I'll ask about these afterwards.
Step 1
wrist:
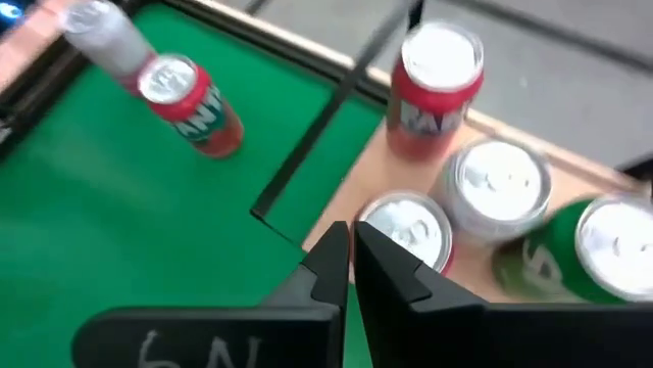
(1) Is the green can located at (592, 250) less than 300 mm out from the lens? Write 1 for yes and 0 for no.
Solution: 1
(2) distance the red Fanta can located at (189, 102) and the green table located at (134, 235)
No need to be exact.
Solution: Roughly 192 mm.
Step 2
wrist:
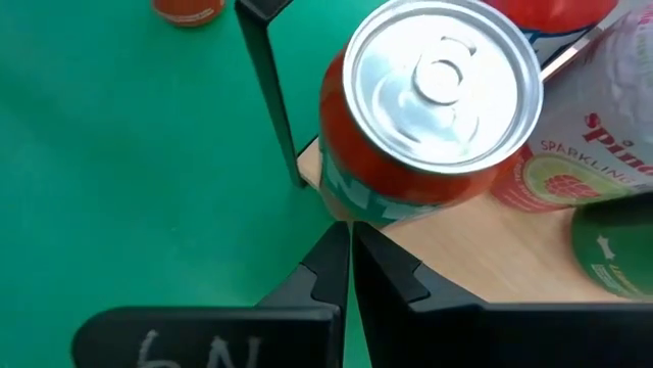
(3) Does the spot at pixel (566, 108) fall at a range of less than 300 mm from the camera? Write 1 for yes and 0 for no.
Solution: 1
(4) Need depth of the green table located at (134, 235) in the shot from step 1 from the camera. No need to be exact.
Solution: Roughly 392 mm.
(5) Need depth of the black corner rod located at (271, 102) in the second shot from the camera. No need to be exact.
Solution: Roughly 123 mm.
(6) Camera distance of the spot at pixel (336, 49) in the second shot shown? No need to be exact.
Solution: Roughly 278 mm.
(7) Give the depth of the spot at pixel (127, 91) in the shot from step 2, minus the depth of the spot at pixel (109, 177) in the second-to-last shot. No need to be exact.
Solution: -157 mm.
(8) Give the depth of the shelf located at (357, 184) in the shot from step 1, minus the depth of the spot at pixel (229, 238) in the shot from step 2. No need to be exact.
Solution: 90 mm.
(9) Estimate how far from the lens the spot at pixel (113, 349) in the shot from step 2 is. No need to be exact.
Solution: Roughly 36 mm.
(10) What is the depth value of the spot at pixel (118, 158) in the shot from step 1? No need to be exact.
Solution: Roughly 430 mm.
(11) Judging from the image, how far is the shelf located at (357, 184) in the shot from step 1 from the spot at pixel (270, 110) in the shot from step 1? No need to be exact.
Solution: Roughly 167 mm.
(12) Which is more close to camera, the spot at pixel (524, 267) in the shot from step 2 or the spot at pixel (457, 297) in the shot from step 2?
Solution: The spot at pixel (457, 297) in the shot from step 2.
